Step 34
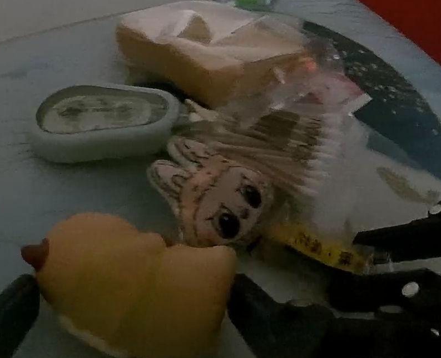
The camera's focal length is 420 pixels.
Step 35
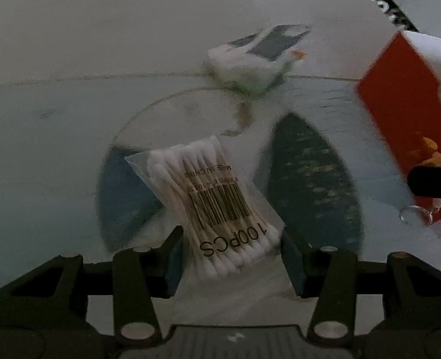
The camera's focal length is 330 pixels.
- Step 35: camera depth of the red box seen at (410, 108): 12.7 inches.
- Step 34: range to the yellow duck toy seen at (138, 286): 4.7 inches.
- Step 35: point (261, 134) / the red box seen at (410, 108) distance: 7.0 inches.
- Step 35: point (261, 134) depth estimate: 12.8 inches.
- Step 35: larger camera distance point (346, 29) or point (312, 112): Point (346, 29).
